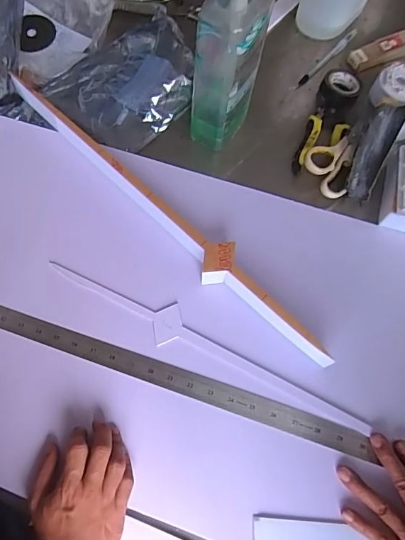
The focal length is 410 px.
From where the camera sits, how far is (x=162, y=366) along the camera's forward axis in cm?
50.9

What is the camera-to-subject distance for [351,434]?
19.62 inches

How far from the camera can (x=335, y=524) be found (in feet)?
1.528

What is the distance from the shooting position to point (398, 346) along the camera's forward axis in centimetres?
59.2

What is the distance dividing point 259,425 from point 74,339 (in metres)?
0.246

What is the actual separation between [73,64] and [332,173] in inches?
17.75

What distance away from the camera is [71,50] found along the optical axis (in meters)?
0.691

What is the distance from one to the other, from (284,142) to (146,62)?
26.5 cm

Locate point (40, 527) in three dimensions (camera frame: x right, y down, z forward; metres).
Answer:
(-0.168, 0.265, 0.405)

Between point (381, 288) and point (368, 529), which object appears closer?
point (368, 529)

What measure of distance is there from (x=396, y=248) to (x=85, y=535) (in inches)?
20.36

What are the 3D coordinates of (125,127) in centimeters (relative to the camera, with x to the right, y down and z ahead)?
(-12.3, -22.3, 63.5)

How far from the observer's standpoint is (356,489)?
471mm

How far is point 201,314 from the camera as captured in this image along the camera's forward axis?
1.744ft

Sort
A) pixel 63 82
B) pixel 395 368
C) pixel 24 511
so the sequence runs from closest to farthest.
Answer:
pixel 24 511, pixel 395 368, pixel 63 82

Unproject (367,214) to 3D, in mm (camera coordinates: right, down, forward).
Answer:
(230, -79, 619)

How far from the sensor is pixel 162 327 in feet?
1.724

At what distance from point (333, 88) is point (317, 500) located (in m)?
0.577

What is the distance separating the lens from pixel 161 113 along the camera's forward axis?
633mm

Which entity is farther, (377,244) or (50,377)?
(377,244)

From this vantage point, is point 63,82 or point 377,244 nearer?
point 377,244

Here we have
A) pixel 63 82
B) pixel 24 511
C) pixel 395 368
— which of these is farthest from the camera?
pixel 63 82

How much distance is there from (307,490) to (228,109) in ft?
1.543
